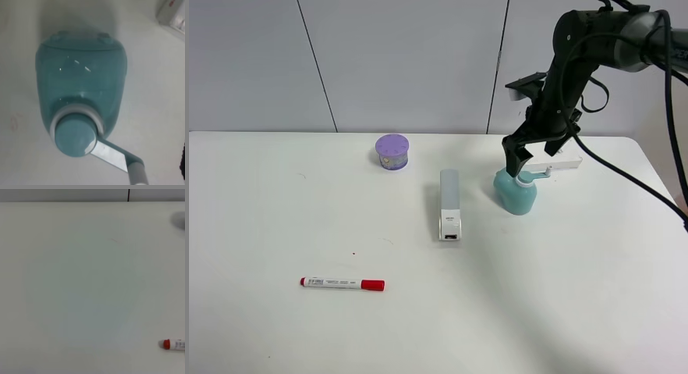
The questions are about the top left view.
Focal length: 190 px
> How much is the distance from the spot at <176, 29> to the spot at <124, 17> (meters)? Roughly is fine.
about 0.05 m
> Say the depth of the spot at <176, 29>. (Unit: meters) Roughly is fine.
about 0.18 m
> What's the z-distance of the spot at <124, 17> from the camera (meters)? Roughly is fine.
about 0.20 m
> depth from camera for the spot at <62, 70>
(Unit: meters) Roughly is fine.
about 0.14 m
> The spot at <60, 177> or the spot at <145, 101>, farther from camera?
the spot at <60, 177>
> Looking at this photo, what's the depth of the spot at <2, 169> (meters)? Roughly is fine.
about 0.26 m
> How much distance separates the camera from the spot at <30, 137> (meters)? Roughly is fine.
about 0.24 m
